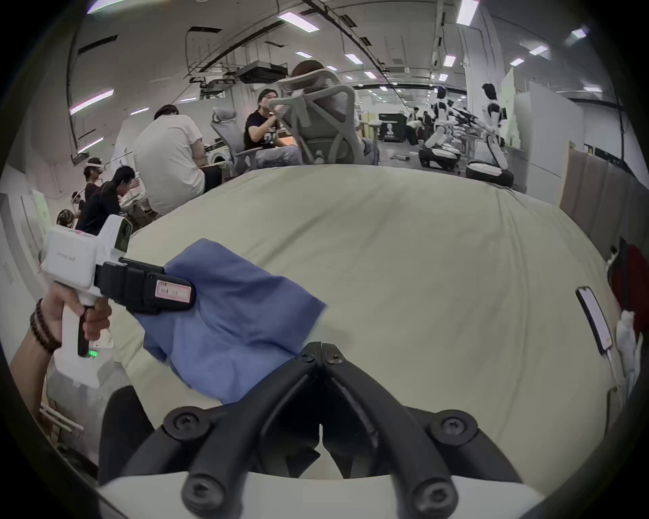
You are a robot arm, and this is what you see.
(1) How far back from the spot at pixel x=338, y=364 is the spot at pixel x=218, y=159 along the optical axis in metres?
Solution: Around 2.18 m deeper.
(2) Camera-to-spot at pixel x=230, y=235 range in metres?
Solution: The camera is 0.44 m from the spot at pixel x=230, y=235.
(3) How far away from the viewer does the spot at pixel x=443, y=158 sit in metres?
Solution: Its depth is about 2.60 m.
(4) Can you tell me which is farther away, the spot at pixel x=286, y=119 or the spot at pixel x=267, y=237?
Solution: That would be the spot at pixel x=286, y=119.
